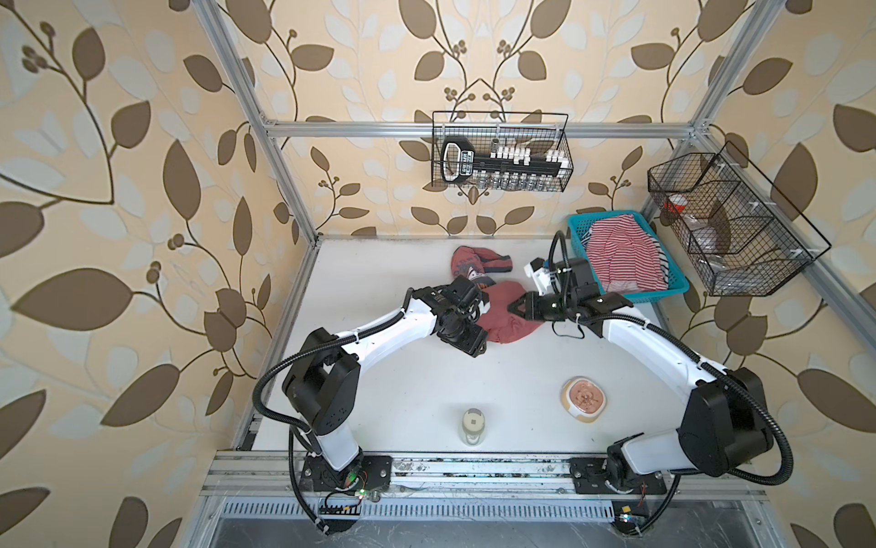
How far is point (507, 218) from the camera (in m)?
1.205
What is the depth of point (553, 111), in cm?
90.8
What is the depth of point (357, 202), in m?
1.146
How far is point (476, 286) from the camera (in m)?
0.708
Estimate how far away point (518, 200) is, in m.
1.143
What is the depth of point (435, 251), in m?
1.220
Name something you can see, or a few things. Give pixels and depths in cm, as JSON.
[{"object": "small clear jar", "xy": [472, 428], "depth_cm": 72.5}, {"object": "beige round container pink lid", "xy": [584, 398], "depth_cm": 84.0}]
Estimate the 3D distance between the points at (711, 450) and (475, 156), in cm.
71.2
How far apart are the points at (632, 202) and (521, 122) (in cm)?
50.6
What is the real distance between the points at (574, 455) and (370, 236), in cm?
93.6
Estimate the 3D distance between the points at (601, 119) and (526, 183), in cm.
28.5
